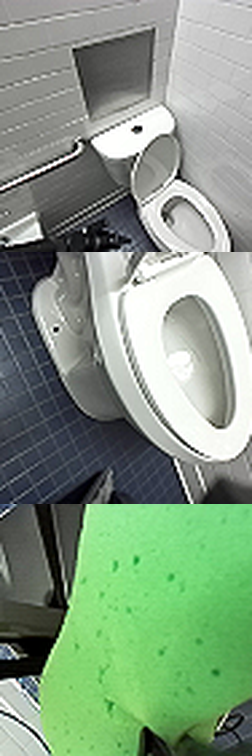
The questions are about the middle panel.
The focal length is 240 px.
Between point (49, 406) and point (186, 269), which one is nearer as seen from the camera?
point (186, 269)

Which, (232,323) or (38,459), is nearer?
(232,323)

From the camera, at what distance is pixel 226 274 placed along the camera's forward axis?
59.4 centimetres

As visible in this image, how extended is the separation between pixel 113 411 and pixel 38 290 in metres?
0.426

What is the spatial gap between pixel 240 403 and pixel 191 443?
201mm

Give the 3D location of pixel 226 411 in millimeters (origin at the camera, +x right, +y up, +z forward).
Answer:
(257, -86, 598)

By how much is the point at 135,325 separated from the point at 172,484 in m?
0.866

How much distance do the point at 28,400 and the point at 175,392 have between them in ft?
1.572

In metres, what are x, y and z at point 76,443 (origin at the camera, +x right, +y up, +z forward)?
(-0.162, -0.217, 0.794)

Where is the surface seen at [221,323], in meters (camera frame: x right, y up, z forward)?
(0.229, 0.132, 0.569)

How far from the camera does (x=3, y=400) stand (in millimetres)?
688

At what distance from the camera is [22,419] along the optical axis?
70.9cm

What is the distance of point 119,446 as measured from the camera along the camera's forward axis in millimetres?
890

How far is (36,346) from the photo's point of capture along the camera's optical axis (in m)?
0.757

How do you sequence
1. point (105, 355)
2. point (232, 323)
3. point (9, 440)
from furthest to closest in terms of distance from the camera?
point (9, 440) → point (232, 323) → point (105, 355)

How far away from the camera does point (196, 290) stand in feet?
1.673

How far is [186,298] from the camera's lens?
0.565 meters

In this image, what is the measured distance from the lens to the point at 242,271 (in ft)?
1.848

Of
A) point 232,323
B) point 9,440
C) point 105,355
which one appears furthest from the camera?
point 9,440

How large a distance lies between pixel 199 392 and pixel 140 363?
0.321 meters

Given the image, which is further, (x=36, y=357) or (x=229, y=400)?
(x=36, y=357)

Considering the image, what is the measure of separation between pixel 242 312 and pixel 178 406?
0.336 m

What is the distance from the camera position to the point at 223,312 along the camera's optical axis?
1.853 ft
